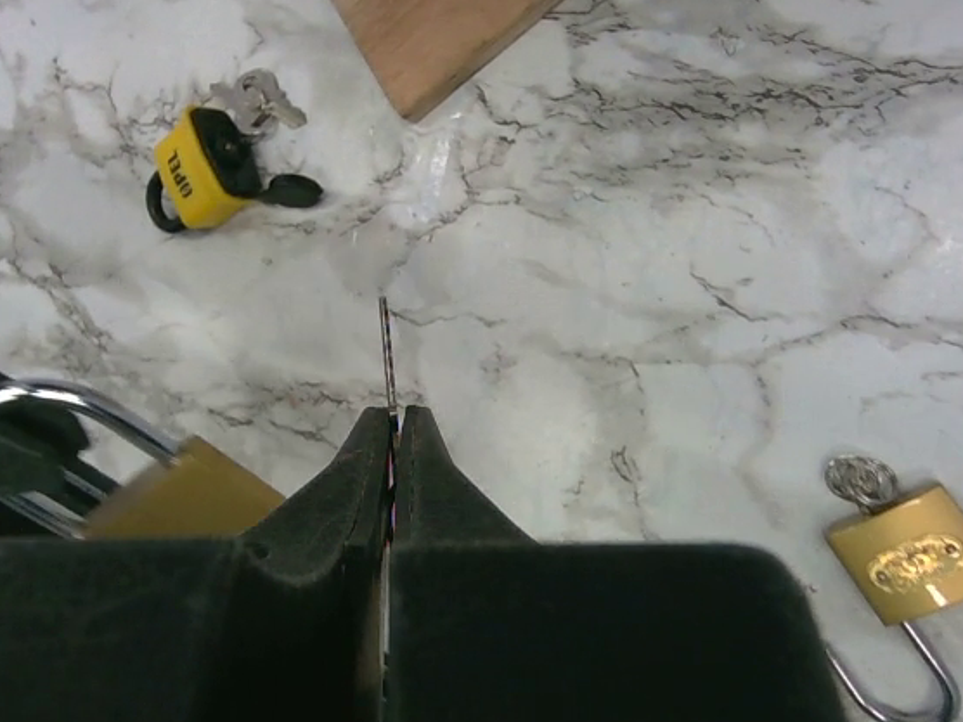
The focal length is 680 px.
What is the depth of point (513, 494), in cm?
27.3
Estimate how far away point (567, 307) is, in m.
0.259
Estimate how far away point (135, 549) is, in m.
0.035
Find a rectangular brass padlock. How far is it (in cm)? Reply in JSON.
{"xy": [911, 556], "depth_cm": 20.2}
